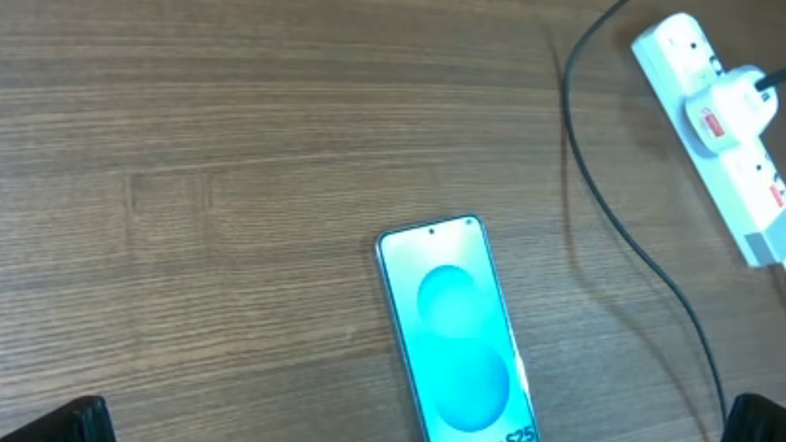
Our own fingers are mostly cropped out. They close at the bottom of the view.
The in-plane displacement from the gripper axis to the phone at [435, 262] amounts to 0.3 in to the right and 4.5 in down.
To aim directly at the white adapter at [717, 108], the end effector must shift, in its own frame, down.
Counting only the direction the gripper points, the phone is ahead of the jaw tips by 9.4 in.
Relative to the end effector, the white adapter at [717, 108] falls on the right.
